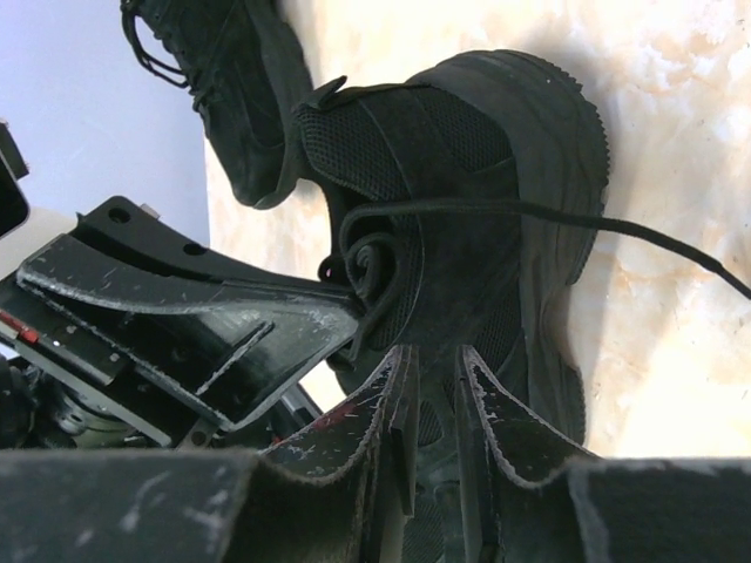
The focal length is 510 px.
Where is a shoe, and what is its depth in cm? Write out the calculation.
Position in the image: (230, 41)
Endpoints: (193, 106), (295, 34)
Span in the image = sqrt((295 - 193)^2 + (106 - 34)^2) = 125 px
Real span ≈ 9.9 cm
Depth = focal length * real span / span in the image = 510 * 9.9 / 125 = 40.4 cm
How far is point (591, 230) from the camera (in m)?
0.218
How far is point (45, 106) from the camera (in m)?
0.602
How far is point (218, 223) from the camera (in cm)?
67.4
